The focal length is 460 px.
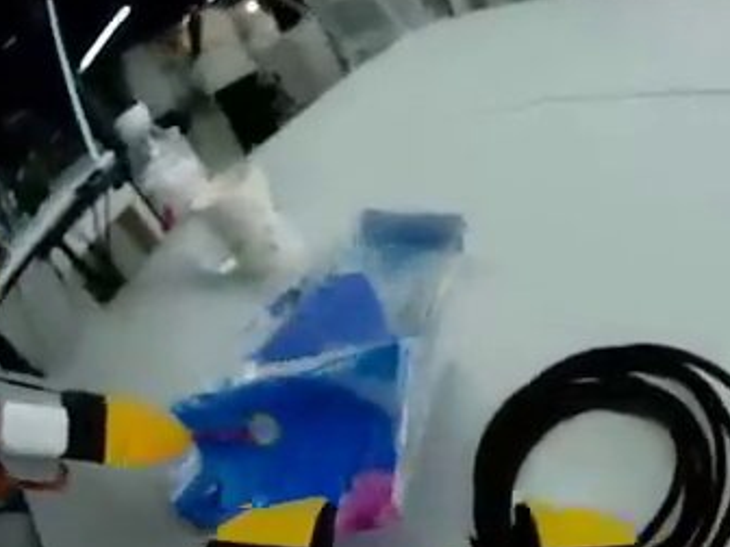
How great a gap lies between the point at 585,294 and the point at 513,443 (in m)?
0.091

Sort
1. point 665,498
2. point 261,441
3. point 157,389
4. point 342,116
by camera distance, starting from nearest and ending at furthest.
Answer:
point 665,498
point 261,441
point 157,389
point 342,116

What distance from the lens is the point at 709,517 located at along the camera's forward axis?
10.5 cm

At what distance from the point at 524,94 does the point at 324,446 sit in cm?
40.7

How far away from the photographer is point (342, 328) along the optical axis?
267mm

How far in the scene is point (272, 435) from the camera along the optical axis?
7.39 inches

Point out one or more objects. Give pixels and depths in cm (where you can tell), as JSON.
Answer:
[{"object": "cable", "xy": [650, 450]}, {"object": "blue pack", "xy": [316, 428], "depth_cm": 17.9}]

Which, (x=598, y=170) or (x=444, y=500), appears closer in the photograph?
(x=444, y=500)

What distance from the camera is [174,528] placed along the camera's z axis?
21.7 cm

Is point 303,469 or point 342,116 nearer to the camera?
point 303,469

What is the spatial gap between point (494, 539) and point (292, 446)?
0.295ft

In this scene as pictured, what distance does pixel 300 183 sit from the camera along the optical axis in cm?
51.2

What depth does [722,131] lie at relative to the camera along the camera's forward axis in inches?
9.81

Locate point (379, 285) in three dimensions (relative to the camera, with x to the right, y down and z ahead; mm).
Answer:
(9, 7, 283)

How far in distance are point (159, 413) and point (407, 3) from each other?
3041 millimetres

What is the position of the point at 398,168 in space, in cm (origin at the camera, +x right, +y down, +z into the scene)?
(3.1, -9.9, 42.2)

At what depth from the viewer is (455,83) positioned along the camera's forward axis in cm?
55.4

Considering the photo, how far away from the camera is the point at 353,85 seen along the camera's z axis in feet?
2.615
